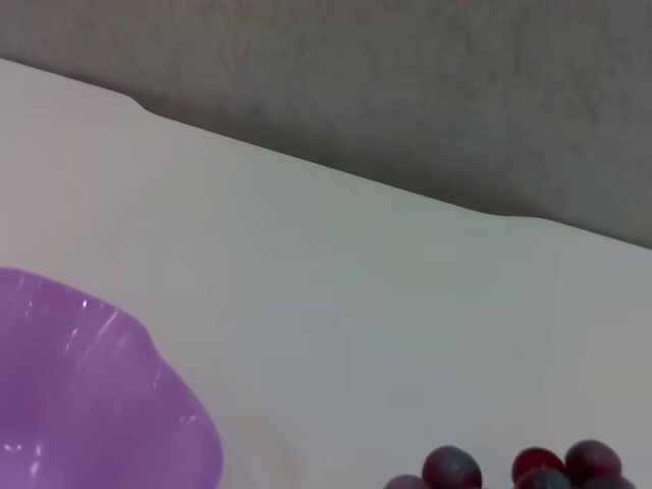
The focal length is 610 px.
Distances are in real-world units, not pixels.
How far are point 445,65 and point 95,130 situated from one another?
29.3 cm

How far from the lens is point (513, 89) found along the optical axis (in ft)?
1.57

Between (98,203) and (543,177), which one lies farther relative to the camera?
(543,177)

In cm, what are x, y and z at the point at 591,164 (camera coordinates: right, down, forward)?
(20.3, -6.4, 48.9)

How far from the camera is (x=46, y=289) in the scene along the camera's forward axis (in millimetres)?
239

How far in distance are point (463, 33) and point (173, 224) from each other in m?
0.26

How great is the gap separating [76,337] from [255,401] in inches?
3.41

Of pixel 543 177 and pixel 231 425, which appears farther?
pixel 543 177

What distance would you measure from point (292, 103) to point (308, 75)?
0.098 feet

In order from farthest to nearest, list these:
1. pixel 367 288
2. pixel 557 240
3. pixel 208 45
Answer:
pixel 208 45
pixel 557 240
pixel 367 288

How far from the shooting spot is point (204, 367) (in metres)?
0.30

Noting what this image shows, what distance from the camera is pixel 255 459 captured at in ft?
0.84

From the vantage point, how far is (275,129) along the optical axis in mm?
568

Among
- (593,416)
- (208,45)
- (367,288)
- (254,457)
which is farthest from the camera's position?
(208,45)

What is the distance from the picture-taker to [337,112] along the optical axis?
0.54 metres

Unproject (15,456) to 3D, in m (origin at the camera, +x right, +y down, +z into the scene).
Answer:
(-0.118, 0.079, 0.233)

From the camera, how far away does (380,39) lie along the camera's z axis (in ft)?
1.62

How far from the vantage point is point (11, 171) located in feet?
1.43

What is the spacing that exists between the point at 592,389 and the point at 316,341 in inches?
5.91

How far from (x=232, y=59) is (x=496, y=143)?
0.24 metres

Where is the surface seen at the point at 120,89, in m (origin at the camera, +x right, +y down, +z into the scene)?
(-0.208, -0.154, 0.611)

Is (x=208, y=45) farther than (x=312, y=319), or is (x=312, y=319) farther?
(x=208, y=45)

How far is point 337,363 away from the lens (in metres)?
0.32
